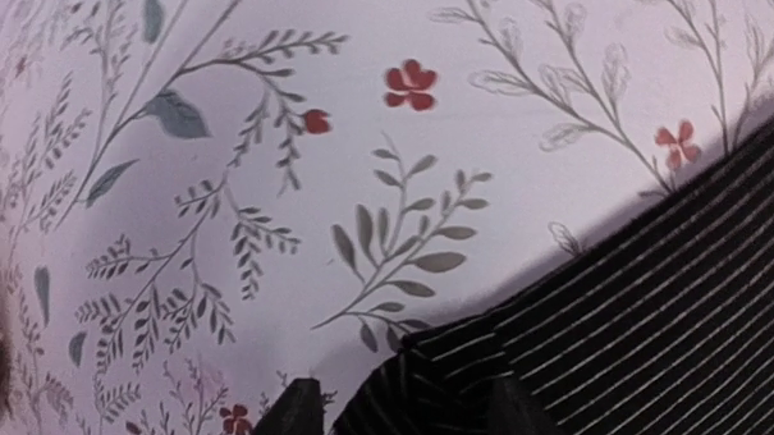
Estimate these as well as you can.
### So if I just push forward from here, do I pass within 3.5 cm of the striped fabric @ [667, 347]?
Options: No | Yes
No

